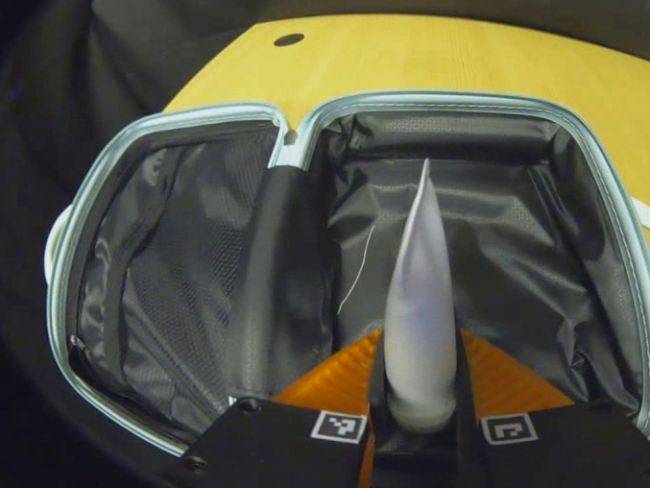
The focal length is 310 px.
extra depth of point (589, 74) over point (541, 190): 7.6cm
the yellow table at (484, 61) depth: 33.3cm
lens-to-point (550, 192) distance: 20.5cm
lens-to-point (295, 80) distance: 37.3cm
